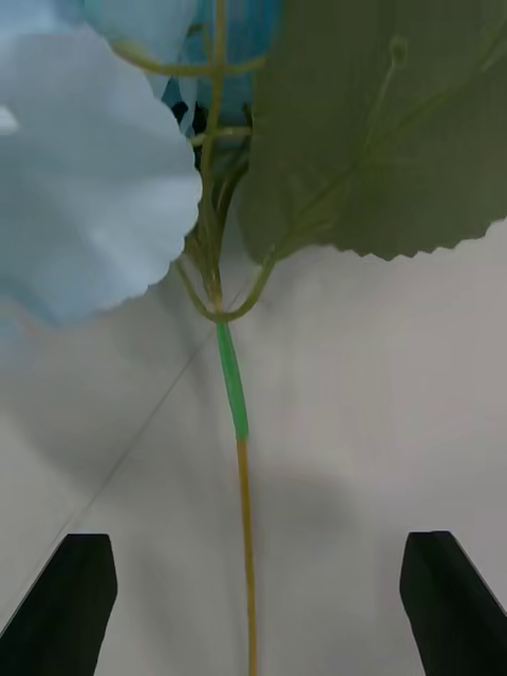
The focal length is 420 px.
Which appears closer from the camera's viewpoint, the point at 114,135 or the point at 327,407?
the point at 114,135

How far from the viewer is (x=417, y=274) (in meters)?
0.121

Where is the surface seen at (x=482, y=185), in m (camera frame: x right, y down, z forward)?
(0.063, -0.042, 0.111)

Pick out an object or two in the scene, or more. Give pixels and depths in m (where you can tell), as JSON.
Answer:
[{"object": "big leaf", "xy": [370, 136]}, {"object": "stem", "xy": [246, 528], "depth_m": 0.129}, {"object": "blue petals", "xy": [86, 212], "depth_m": 0.063}]

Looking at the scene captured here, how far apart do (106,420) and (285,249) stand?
8.1 cm

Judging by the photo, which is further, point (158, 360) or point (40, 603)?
point (158, 360)

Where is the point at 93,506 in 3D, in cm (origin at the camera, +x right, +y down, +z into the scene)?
(-5.2, 5.7, 14.0)

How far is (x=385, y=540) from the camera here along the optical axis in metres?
0.125

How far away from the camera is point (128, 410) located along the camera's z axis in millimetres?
137

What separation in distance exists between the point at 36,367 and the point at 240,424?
7.3 cm

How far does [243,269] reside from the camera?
129 millimetres

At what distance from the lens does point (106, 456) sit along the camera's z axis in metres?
0.139

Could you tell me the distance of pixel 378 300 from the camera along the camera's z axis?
0.123m

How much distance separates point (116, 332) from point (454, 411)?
10.7cm

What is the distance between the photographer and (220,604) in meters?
0.134

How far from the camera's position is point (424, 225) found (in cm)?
11.6

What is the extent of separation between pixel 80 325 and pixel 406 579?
0.393 ft

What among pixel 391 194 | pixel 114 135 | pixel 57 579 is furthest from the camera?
pixel 391 194
